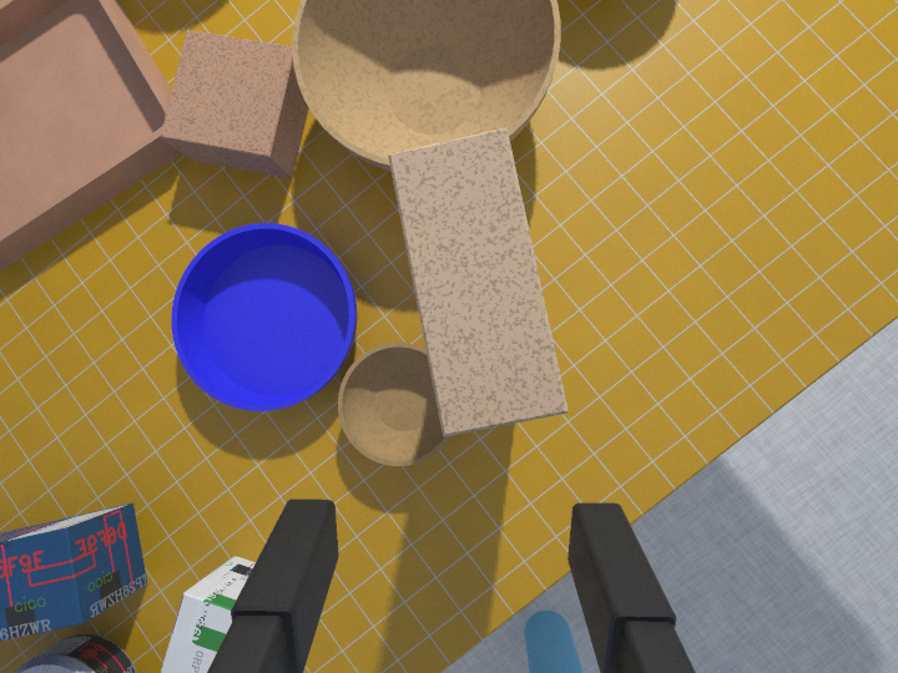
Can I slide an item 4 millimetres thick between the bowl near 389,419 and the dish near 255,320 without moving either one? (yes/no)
yes
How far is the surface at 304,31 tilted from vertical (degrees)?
9
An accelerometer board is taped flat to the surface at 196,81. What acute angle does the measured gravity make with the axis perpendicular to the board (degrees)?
0
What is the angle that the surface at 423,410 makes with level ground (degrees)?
1
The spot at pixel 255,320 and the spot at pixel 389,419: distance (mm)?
124
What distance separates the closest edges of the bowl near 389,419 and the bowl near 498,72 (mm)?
109
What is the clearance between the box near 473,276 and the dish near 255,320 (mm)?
64
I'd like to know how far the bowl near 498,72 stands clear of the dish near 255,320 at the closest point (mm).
62
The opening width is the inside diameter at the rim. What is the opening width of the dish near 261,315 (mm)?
122
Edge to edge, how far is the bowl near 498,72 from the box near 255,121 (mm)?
12
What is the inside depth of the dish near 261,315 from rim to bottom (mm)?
24
